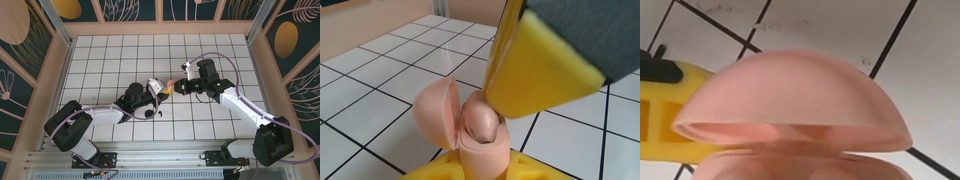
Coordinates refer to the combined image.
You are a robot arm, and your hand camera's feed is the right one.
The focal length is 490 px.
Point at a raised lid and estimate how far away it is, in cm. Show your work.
Pixel: (791, 103)
Opposite edges: (693, 95), (893, 104)
Span in pixels = sqrt((893 - 693)^2 + (104 - 95)^2) = 200 px
Real span: about 3.9 cm
Distance from the camera = focal length * real span / span in pixels = 490 * 3.9 / 200 = 9.6 cm
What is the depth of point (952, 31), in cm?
26.1
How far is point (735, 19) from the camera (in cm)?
36.7
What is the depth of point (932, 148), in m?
0.25
